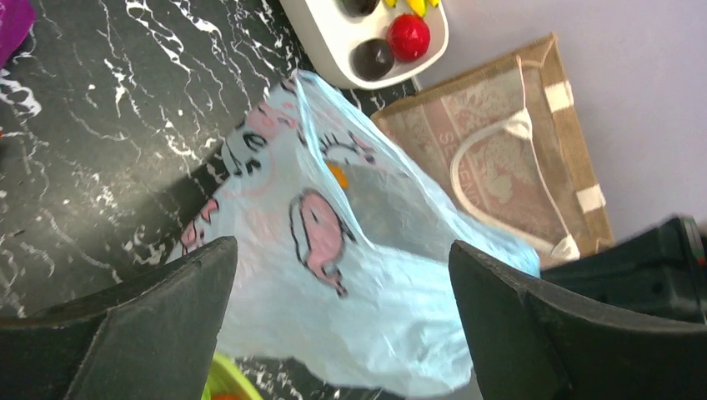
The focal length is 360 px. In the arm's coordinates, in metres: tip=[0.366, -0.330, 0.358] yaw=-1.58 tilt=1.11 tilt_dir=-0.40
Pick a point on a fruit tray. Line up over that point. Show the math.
Fruit tray: pixel (330, 46)
Going straight down, the gripper lands at: (166, 242)
Error right in the picture ≈ 0.169 m
Error up in the picture ≈ 0.260 m
Picture right, in the arm's axes = (cos(yaw), sin(yaw)) = (cos(-1.58), sin(-1.58)) = (-0.009, -1.000)
Picture up, in the arm's axes = (-sin(yaw), cos(yaw)) = (1.000, -0.009)
Move = error right × picture right + error up × picture up = 0.169 × (-0.009, -1.000) + 0.260 × (1.000, -0.009) = (0.258, -0.171) m
Goal = tip + move = (0.366, -0.330) + (0.258, -0.171) = (0.624, -0.501) m
Length of the move = √(0.258² + (-0.171)²) = 0.310 m
Lined up to begin with (within 0.02 m)? 0.310 ≥ 0.02, so no
